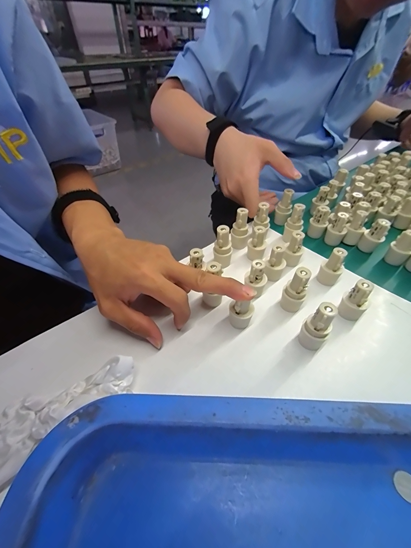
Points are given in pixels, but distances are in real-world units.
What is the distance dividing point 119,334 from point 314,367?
18.4 centimetres

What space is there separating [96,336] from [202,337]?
103mm

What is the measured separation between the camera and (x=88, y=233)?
0.240 m

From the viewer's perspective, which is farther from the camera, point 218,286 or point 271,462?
point 218,286

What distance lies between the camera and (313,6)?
1.308 ft

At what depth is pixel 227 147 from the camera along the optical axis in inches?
13.49

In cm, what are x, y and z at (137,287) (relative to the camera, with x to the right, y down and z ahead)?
(-5.8, 1.2, 20.1)

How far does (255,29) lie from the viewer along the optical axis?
0.391 metres

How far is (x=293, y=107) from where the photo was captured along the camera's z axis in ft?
1.589

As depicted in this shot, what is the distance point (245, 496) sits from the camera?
0.141 meters

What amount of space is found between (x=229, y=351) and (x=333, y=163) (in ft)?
1.940

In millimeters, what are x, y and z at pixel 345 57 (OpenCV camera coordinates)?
(268, -414, 447)

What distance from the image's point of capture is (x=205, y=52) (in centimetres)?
42.1

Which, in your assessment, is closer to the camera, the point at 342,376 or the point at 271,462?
the point at 271,462

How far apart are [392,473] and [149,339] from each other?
0.195m

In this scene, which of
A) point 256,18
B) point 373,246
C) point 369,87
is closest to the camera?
point 373,246

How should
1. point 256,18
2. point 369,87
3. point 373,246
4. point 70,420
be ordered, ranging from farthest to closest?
point 369,87
point 256,18
point 373,246
point 70,420

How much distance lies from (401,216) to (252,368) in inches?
12.57

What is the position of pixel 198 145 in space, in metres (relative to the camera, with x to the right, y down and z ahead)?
(-0.012, -0.220, 0.403)

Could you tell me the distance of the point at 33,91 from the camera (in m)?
0.199

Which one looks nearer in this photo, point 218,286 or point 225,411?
point 225,411

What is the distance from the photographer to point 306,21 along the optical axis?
0.402 meters

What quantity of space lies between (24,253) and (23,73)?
14.6 cm
